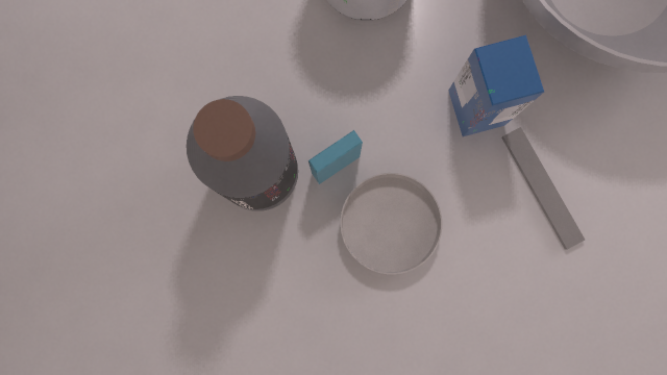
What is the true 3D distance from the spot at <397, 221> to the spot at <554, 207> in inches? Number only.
4.5
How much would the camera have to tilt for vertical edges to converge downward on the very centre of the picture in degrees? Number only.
7
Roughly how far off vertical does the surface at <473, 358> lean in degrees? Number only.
90
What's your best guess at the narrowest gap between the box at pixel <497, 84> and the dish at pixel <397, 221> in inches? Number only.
1.9
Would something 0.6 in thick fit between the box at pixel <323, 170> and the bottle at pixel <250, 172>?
No.
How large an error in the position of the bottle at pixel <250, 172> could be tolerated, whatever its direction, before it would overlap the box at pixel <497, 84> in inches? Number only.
4.8
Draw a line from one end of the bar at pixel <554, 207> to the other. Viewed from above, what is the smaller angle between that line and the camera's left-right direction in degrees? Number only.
63
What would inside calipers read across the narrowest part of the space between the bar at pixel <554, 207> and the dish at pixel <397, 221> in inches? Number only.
2.7
